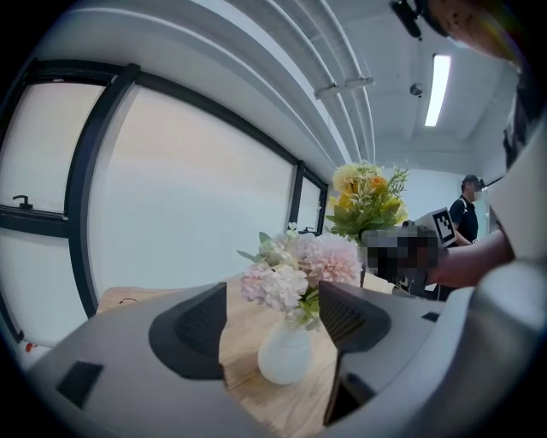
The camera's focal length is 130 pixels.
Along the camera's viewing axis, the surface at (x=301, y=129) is 92 centimetres out.
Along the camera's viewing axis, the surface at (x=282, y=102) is 73 centimetres out.
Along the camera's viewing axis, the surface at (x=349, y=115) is 177 centimetres out.
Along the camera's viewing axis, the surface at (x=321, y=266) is 12 centimetres out.
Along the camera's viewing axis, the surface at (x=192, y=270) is 75 centimetres out.
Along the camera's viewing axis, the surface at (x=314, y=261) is 12 centimetres out.
